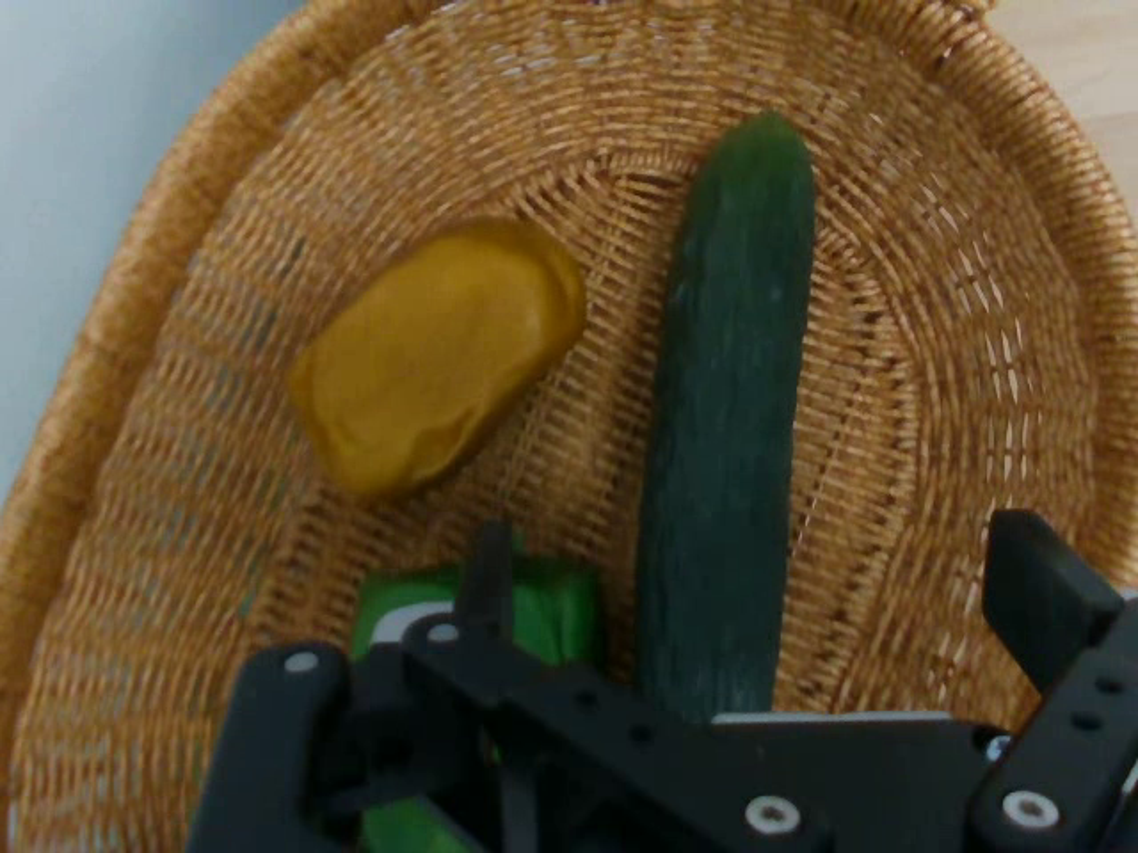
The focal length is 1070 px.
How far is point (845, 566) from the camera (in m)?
0.310
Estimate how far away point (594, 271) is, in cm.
33.3
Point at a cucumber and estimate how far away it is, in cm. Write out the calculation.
Location: (719, 427)
Edges: (655, 410), (794, 422)
Apparent size = sqrt((794 - 655)^2 + (422 - 410)^2) = 140 px
True size: about 3.7 cm
Distance = focal length * true size / apparent size = 1070 * 3.7 / 140 = 28.3 cm
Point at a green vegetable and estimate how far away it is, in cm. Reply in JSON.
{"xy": [534, 613], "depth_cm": 26.7}
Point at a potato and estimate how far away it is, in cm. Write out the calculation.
Location: (438, 354)
Edges: (319, 464), (558, 243)
Apparent size = sqrt((558 - 319)^2 + (464 - 243)^2) = 326 px
True size: about 9.1 cm
Distance = focal length * true size / apparent size = 1070 * 9.1 / 326 = 29.9 cm
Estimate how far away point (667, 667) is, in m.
0.266
